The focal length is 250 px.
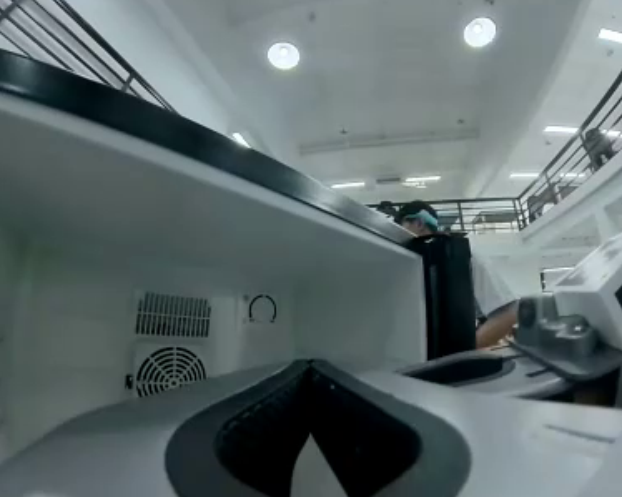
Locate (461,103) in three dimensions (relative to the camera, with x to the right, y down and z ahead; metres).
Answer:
(3.631, -3.439, 4.933)

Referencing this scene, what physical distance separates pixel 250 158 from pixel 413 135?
7.359 meters

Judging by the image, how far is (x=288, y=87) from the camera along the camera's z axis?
4988 millimetres

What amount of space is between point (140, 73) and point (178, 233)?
3836mm

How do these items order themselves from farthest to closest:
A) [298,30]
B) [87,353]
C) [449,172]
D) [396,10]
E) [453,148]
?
[449,172] → [453,148] → [298,30] → [396,10] → [87,353]

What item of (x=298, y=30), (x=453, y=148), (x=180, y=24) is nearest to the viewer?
(x=180, y=24)

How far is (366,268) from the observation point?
0.279m

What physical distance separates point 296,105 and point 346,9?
253.7cm

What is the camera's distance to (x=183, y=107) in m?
3.336

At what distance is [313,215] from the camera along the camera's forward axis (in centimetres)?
15.8

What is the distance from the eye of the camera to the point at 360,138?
21.368 ft

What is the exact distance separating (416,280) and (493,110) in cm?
723.0

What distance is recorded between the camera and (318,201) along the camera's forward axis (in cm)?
16.1

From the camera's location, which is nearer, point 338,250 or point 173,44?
point 338,250

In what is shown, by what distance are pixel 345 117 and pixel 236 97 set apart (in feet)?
8.960

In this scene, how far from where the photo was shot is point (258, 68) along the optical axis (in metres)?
4.511

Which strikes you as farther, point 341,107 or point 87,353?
point 341,107

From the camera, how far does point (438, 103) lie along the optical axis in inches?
200.15

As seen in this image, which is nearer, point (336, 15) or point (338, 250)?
point (338, 250)

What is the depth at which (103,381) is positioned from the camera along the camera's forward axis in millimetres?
202

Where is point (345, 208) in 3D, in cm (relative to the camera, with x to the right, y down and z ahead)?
(2.5, -2.9, 18.2)

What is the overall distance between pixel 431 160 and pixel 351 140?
105.23 inches

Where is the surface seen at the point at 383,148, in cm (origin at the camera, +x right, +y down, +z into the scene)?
(211.5, -290.0, 680.6)
